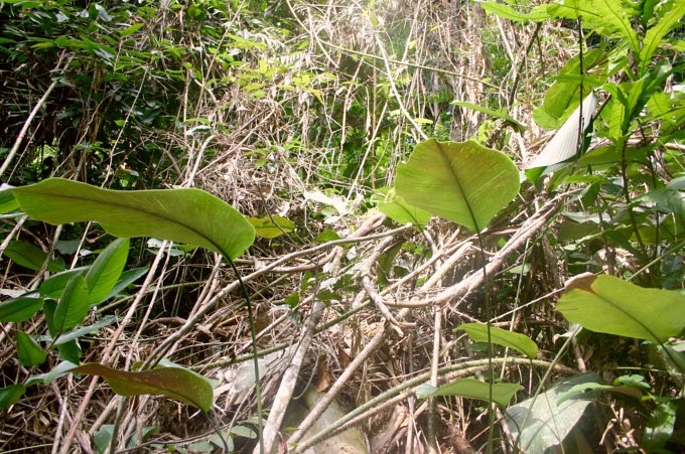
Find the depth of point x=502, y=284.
2.59m.
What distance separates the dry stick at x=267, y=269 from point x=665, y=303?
1.16m.
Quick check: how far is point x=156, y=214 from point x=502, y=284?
1.51m.
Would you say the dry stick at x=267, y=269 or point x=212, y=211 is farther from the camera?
The dry stick at x=267, y=269.
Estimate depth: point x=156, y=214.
1.54m.
